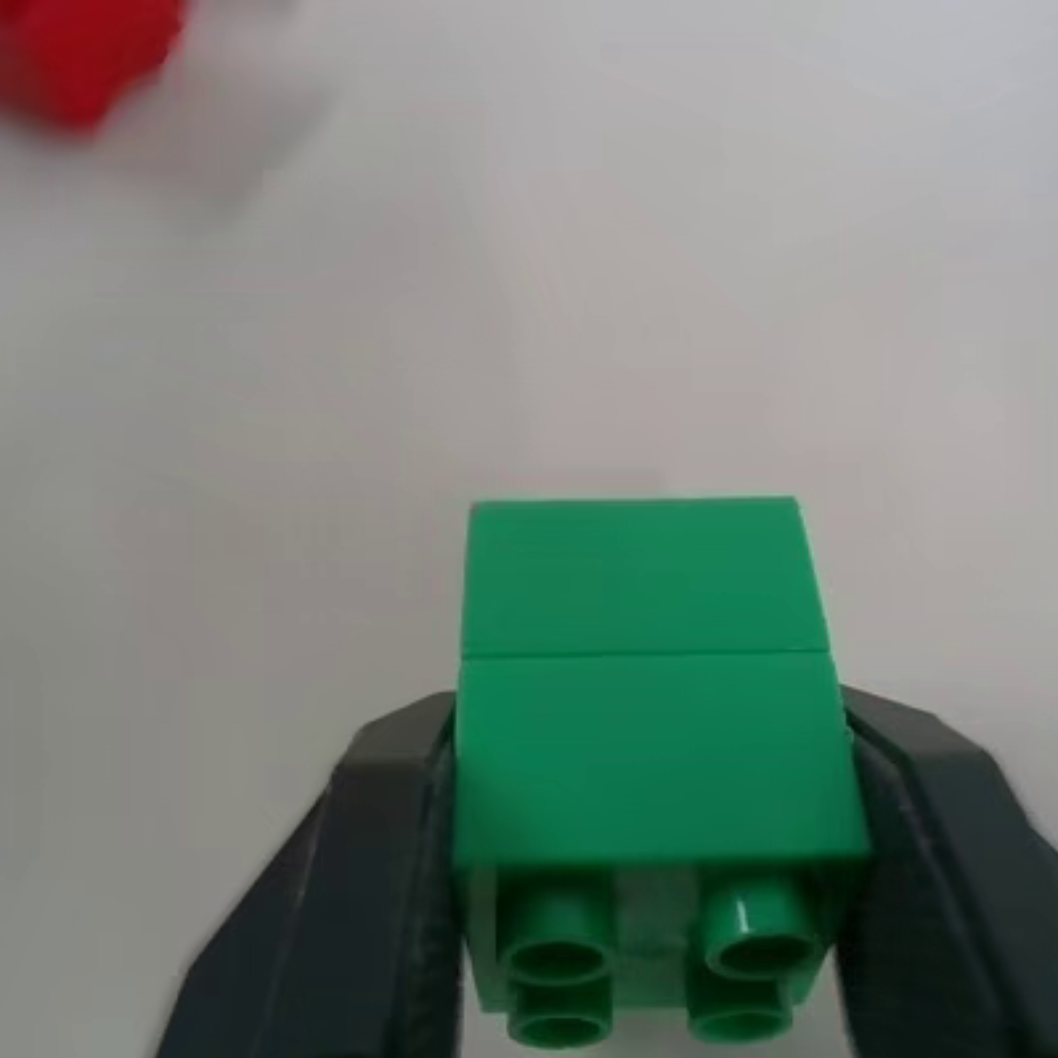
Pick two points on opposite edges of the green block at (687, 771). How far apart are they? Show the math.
Actual span ≈ 3.0 cm
Edge pixels: (457, 777), (850, 767)
Span in the image = √((850 − 457)² + (777 − 767)²) = 393 px
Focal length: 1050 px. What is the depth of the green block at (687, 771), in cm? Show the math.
Distance from the camera = focal length × actual span ÷ span in the image = 1050 × 3.0 ÷ 393 = 8.0 cm
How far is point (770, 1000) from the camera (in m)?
0.087
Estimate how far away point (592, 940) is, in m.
0.076
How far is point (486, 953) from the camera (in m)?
0.083
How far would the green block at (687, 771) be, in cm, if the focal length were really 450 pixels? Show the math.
Distance from the camera = focal length × actual span ÷ span in the image = 450 × 3.0 ÷ 393 = 3.4 cm
